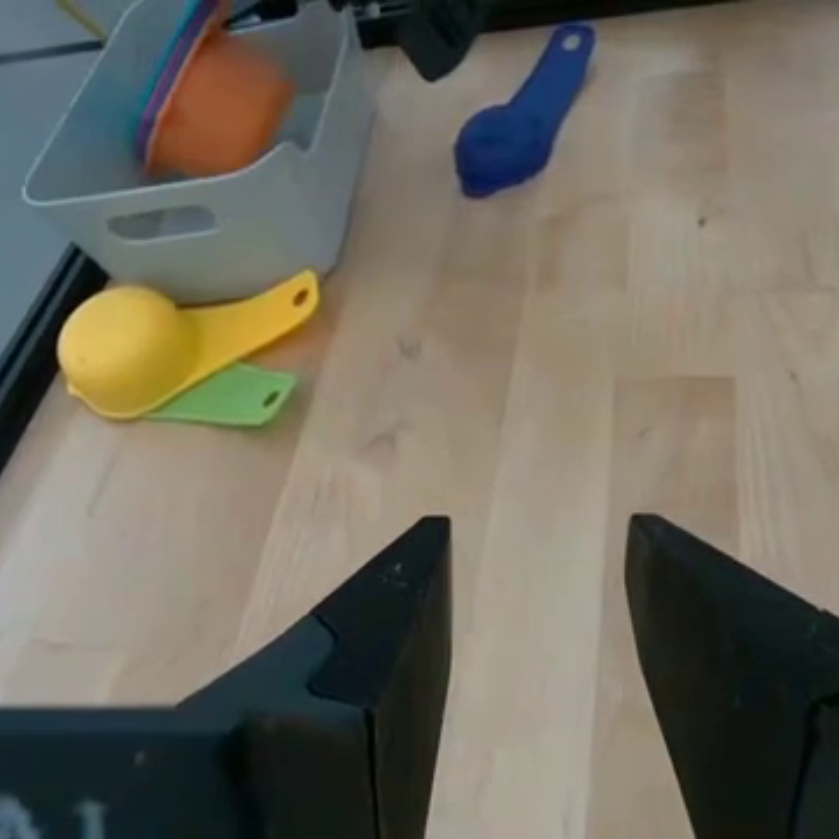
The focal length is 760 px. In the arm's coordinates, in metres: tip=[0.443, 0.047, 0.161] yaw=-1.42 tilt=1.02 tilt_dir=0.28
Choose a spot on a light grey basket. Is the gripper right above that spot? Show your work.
Light grey basket: at (210, 236)
Where the gripper would land: (627, 798)
Error right in the image ≈ -0.173 m
Error up in the image ≈ 0.256 m
Image right, in the arm's axes = (cos(yaw), sin(yaw)) = (cos(-1.42), sin(-1.42)) = (0.150, -0.989)
Image up, in the arm's axes = (-sin(yaw), cos(yaw)) = (0.989, 0.150)
Move = error right · image right + error up · image up = -0.173 · (0.150, -0.989) + 0.256 · (0.989, 0.150) = (0.227, 0.209) m
Target = tip + move = (0.443, 0.047) + (0.227, 0.209) = (0.670, 0.256) m
Distance to move = √(0.227² + 0.209²) = 0.309 m
Lined up (within 0.02 m)? 0.309 ≥ 0.02, so no
